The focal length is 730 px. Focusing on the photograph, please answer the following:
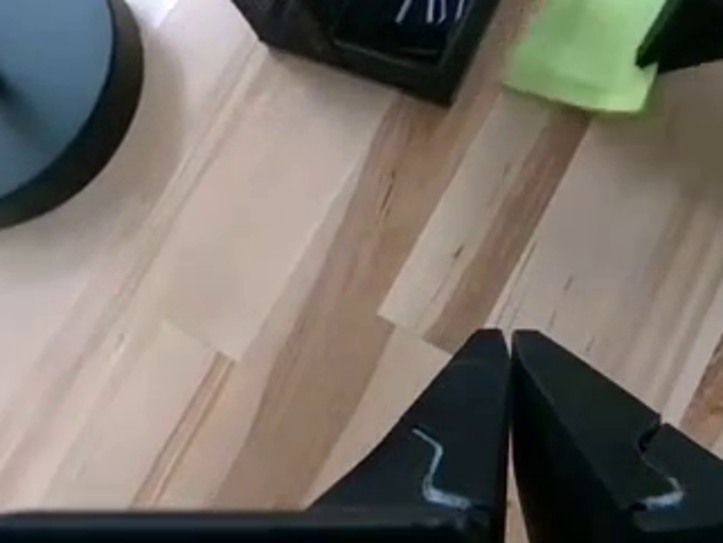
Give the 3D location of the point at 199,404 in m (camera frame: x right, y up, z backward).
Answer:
(-0.070, -0.058, -0.335)

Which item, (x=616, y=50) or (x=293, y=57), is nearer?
(x=616, y=50)

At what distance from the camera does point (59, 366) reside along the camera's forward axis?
359 millimetres

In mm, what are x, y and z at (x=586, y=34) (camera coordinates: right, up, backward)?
(100, 105, -310)

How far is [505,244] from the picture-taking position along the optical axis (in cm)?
31.3

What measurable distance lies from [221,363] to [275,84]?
136 millimetres

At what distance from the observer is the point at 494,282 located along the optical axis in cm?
31.1

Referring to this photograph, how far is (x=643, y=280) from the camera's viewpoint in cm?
29.3

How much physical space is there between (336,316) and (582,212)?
116 millimetres

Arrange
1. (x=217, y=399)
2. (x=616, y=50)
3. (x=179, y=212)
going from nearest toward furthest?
1. (x=616, y=50)
2. (x=217, y=399)
3. (x=179, y=212)

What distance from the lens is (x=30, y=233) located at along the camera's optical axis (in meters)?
0.380

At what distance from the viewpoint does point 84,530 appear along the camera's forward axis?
37 millimetres

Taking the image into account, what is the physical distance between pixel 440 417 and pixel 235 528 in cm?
4.2

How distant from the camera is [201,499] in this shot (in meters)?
0.325

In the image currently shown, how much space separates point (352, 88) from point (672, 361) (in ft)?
0.628

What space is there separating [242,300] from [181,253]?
0.040 m

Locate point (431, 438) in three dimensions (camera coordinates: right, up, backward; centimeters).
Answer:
(0.7, -1.6, -7.1)

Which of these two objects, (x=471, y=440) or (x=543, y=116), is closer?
(x=471, y=440)

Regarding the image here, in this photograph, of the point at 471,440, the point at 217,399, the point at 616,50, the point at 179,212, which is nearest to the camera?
the point at 471,440

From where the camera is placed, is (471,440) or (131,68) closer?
(471,440)

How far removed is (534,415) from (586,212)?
0.788ft

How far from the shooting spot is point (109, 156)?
0.376m

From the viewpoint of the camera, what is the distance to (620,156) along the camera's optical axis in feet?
1.008
